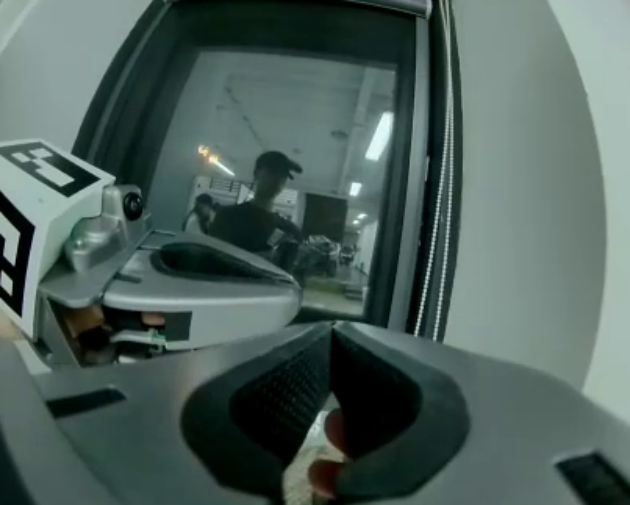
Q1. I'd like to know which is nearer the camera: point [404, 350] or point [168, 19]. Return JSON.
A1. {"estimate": "point [404, 350]"}

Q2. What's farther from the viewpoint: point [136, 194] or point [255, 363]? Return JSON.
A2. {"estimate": "point [136, 194]"}

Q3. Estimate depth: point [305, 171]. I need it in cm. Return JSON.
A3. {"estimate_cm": 41.9}

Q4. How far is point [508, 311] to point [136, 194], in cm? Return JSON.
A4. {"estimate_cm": 35.1}

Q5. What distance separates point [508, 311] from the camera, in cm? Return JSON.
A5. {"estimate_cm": 21.2}

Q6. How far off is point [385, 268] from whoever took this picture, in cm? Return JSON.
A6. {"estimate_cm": 41.9}

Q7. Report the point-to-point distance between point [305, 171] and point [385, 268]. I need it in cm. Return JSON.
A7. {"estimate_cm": 23.1}

